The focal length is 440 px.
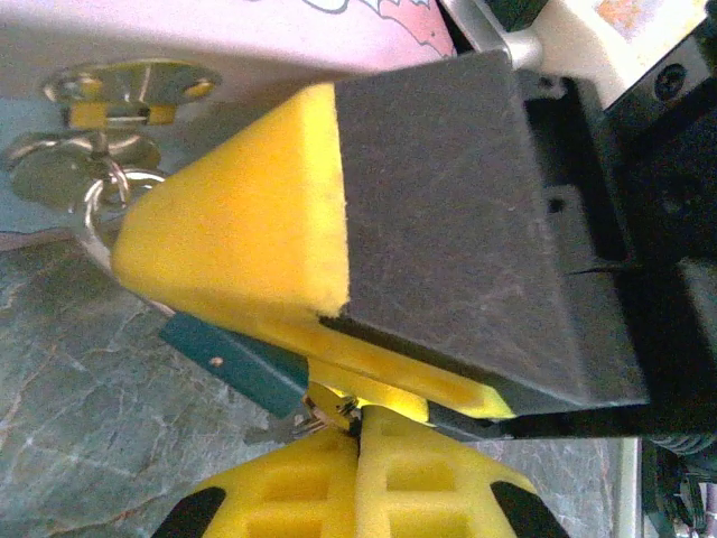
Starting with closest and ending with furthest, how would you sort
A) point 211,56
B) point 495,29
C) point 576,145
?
point 211,56 → point 576,145 → point 495,29

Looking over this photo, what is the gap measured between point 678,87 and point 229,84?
0.246ft

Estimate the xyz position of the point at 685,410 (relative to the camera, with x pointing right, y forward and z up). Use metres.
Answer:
(0.047, 0.062, -0.020)

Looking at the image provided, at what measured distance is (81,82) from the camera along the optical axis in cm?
5.7

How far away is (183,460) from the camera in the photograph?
4.18 inches

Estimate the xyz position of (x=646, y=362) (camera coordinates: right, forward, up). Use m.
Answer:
(0.045, 0.068, -0.014)

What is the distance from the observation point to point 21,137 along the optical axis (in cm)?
6.4

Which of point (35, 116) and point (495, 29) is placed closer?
point (35, 116)

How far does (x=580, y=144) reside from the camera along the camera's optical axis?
81 millimetres

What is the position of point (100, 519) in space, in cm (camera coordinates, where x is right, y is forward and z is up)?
(-5.3, 9.1, -5.2)

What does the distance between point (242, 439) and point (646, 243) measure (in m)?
0.10

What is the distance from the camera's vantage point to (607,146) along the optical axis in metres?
0.08

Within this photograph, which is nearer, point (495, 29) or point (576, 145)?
point (576, 145)

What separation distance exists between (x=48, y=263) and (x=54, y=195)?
0.02 meters

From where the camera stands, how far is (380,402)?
88 millimetres

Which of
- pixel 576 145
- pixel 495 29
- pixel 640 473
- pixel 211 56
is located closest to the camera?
pixel 211 56

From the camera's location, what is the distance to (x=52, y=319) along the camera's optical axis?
0.10 meters

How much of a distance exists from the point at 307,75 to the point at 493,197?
0.129 feet

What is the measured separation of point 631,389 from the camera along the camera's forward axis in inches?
2.46

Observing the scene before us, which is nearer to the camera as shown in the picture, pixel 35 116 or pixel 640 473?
pixel 35 116

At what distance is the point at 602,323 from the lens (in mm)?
66

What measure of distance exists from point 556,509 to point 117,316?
0.23 meters
